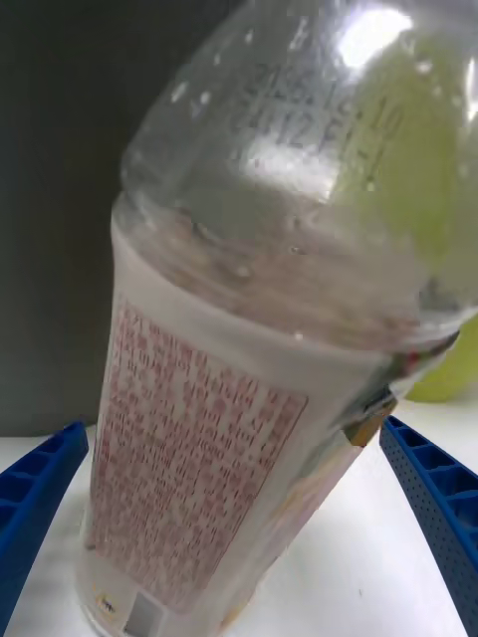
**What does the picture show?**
A clear plastic bottle with a pale label covered in red print sits on a white surface between blue gripper fingers, with something yellow-green behind it.

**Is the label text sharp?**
No, the small print on the label is blurry and can't be read clearly.

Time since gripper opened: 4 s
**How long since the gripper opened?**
The gripper opened 4 seconds ago.

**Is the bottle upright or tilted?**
Tilted in the view

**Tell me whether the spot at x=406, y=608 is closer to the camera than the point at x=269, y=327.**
nope

